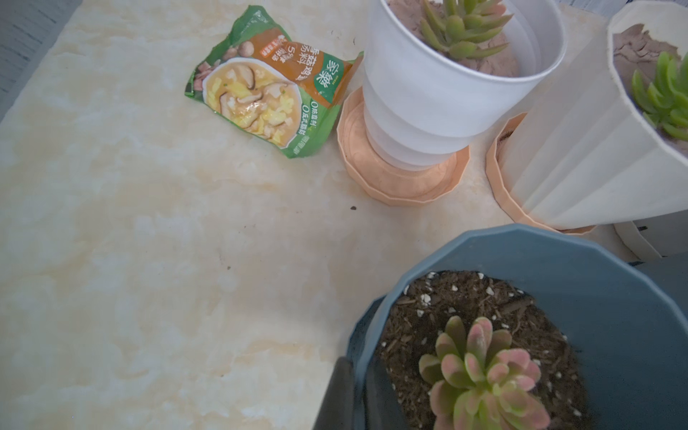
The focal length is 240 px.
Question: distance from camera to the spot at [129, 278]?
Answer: 187mm

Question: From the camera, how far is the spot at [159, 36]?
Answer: 253mm

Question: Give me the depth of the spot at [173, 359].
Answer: 177mm

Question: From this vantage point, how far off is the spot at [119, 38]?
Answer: 244mm

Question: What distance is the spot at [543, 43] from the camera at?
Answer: 166mm

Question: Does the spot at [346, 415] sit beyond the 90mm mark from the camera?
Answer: No

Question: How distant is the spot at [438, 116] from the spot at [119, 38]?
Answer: 326mm

